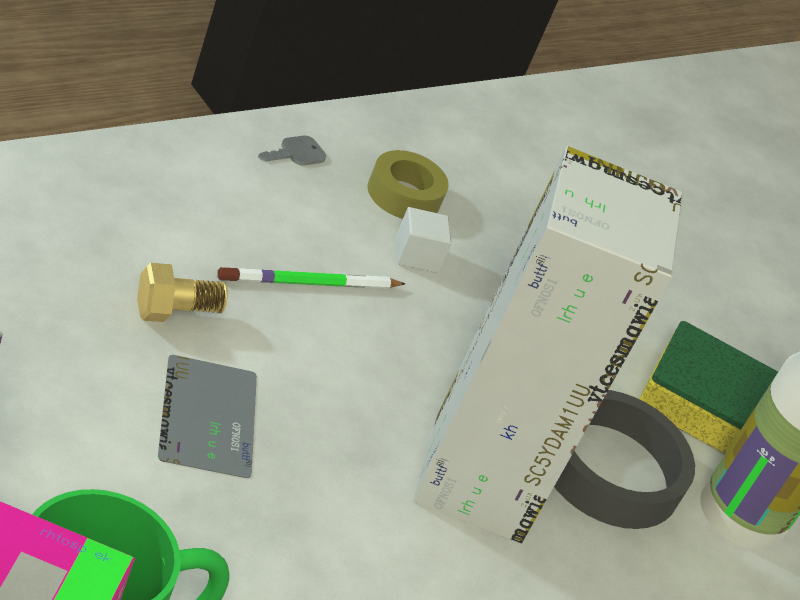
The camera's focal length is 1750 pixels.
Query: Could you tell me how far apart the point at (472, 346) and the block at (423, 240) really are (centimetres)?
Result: Just about 15.2 cm.
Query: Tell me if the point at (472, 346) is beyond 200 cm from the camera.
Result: no
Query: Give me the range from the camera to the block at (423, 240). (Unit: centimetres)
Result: It's roughly 115.6 cm from the lens.
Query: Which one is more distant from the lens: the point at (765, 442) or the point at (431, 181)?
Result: Probably the point at (431, 181).
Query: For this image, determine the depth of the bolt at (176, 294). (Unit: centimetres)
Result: 104.6 cm, roughly.
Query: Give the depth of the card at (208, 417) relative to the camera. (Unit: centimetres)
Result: About 101.0 cm.
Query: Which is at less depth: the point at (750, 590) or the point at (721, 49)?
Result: That's the point at (750, 590).
